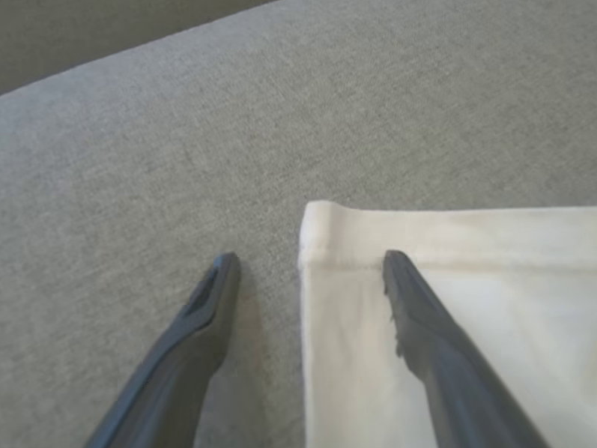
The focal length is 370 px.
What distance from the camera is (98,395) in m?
0.08

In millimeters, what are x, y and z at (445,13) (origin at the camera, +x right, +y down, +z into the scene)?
(58, -83, 142)

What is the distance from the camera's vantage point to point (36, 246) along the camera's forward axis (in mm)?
98

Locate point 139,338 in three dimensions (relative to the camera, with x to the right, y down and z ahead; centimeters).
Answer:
(-3.9, 2.8, 9.0)

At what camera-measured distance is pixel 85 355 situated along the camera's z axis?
87 millimetres

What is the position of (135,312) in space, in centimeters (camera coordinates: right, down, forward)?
(-4.1, 2.2, 9.2)

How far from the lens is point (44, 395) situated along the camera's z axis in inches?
3.26

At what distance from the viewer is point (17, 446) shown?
0.08 metres

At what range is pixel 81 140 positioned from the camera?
11.5cm

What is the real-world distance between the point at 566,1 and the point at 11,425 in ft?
0.77

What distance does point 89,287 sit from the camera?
3.67 inches

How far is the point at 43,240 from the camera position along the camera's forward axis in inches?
3.90

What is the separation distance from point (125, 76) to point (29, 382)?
0.321 ft

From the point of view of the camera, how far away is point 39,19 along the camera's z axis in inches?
8.65
